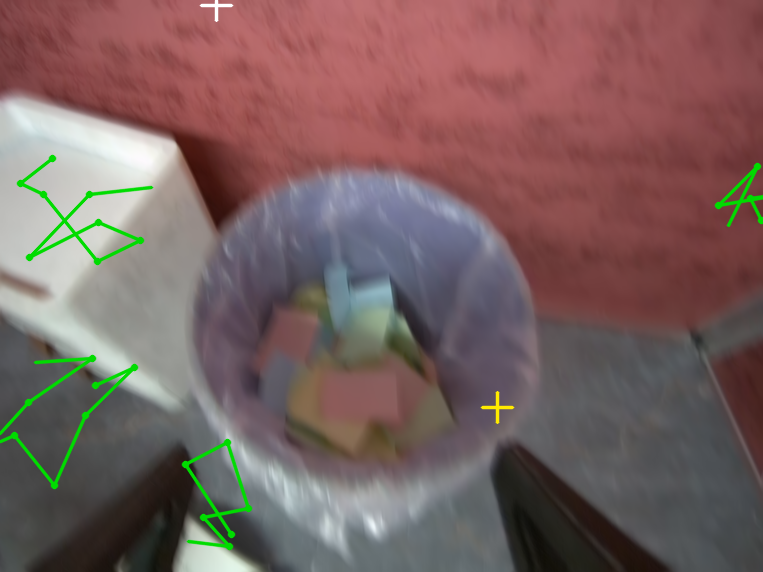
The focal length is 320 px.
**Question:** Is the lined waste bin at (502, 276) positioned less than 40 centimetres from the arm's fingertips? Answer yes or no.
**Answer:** yes

